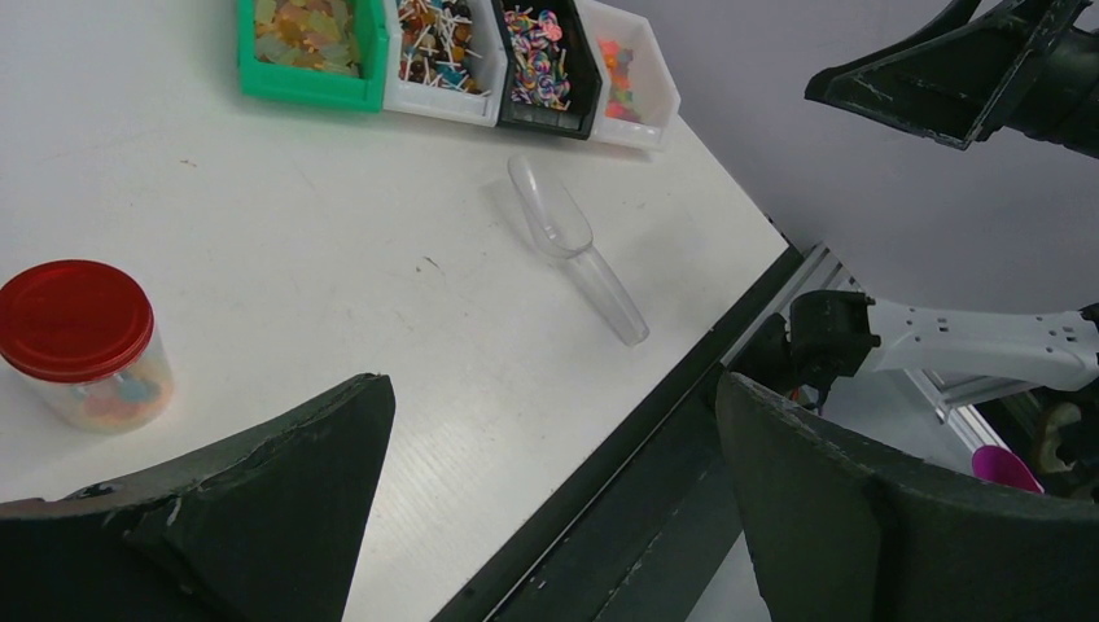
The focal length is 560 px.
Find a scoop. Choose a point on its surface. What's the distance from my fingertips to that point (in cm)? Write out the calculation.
Where the fingertips would meet: at (551, 385), depth ≈ 14.9 cm
Scoop: at (555, 219), depth ≈ 57.4 cm
Ahead = object depth − fingertip depth = 57.4 − 14.9 = 42.5 cm
Right of the fingertips ≈ -0.1 cm
Down from the fingertips ≈ -11.7 cm
Distance = √(ahead² + right² + down²) = √(42.5² + (-0.1)² + (-11.7)²) = 44.1 cm
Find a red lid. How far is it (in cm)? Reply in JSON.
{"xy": [74, 305], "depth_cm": 28.1}
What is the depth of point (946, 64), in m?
0.313
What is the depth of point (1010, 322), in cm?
53.3
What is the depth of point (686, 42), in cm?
84.2
